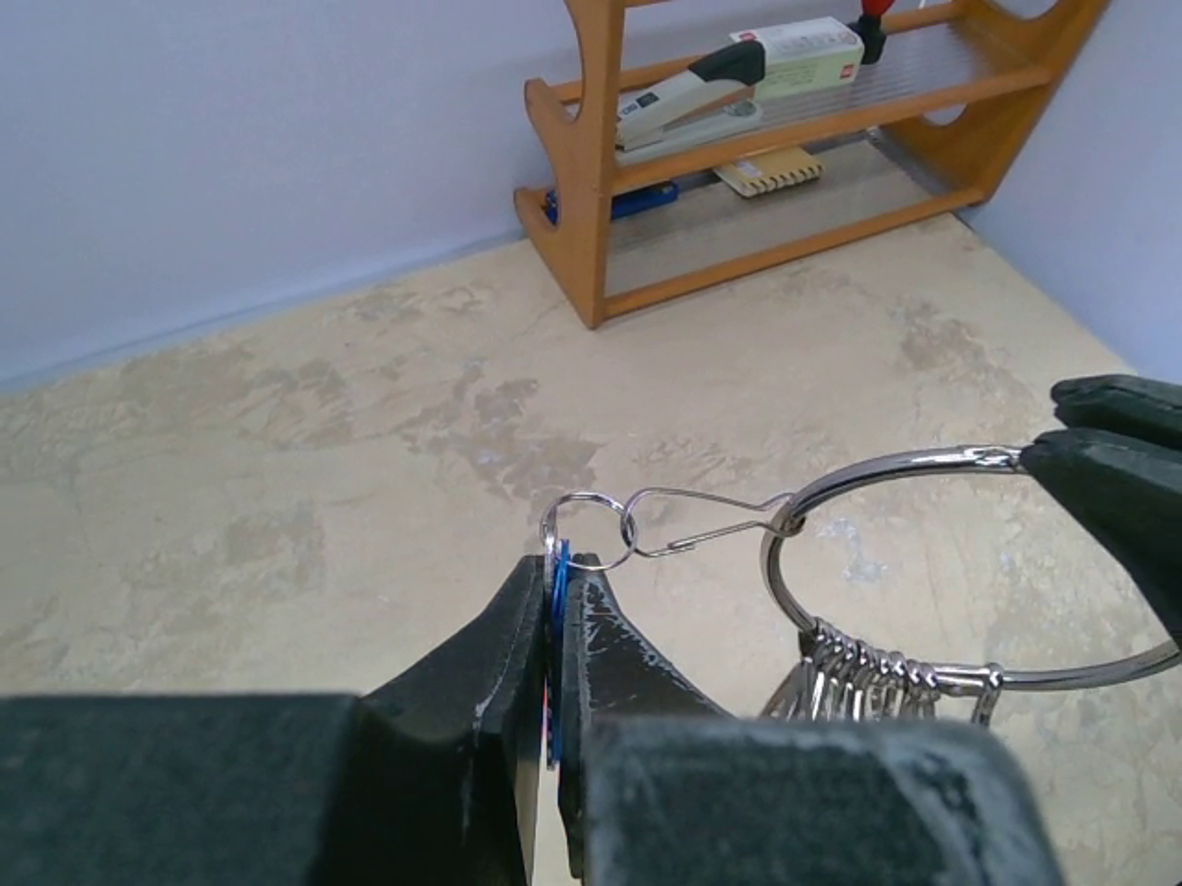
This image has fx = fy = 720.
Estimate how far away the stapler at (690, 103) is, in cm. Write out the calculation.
True size ≈ 5.6 cm
Edge pixels: (680, 73), (703, 143)
Size in pixels = √((703 − 680)² + (143 − 73)²) = 74 px
Distance from the camera = focal length × true size ÷ size in pixels = 720 × 5.6 ÷ 74 = 54.5 cm
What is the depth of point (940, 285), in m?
0.716
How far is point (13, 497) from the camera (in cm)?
56.3
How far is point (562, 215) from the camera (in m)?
0.628
